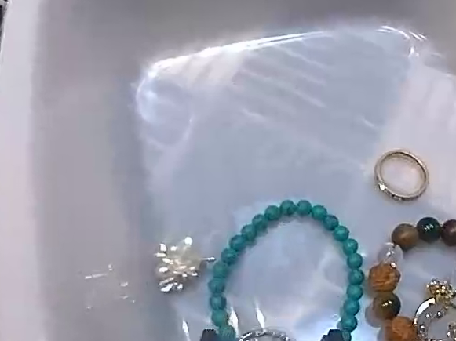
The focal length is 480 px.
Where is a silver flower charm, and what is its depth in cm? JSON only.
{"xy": [179, 261], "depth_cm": 16.9}
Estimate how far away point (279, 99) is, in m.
0.204
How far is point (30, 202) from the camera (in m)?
0.104
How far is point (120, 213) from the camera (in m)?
0.157
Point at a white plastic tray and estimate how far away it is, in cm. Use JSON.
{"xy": [209, 59], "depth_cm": 21.2}
